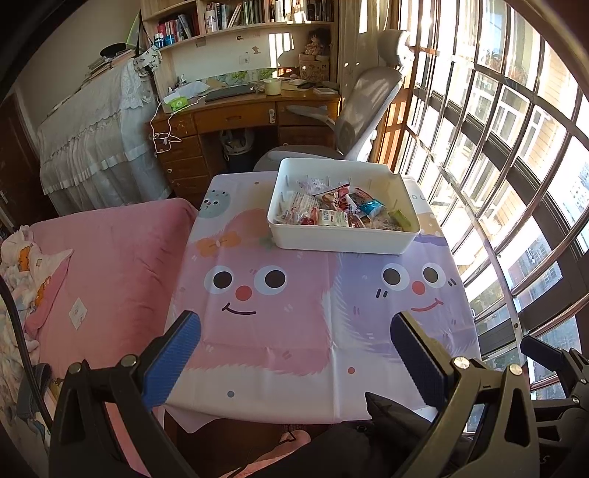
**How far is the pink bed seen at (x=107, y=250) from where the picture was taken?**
Its depth is about 0.680 metres.

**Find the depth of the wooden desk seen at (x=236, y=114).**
Roughly 1.082 metres from the viewpoint.

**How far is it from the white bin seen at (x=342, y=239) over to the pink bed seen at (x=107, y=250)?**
Roughly 0.873 metres.

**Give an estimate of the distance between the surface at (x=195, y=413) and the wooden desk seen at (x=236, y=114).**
Roughly 1.322 metres in a straight line.

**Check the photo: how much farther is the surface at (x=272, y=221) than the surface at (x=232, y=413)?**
I'd say 0.163 metres.

